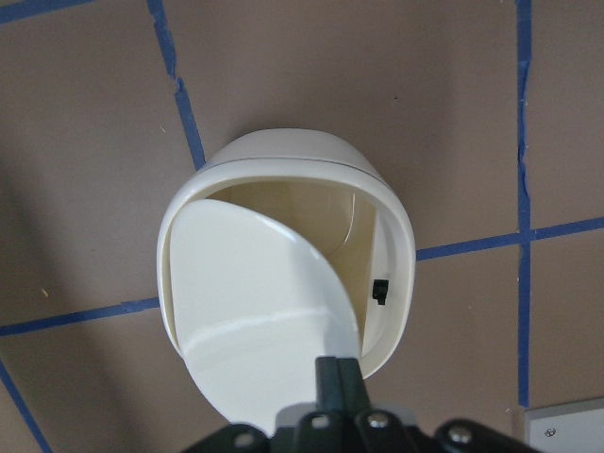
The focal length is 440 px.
Is the surface at <251, 364> less than 51 cm from the camera? Write 1 for yes and 0 for no.

1

For the surface at <425, 425> and the surface at <210, 302>, whose distance to the camera is larger?

the surface at <425, 425>

whether the surface at <58, 175> is farther from the viewer than the surface at <205, 373>
Write 1 for yes and 0 for no.

1

Depth to the surface at <367, 311>, please.

23.1 cm

the depth at the surface at <105, 365>?

40.3 cm

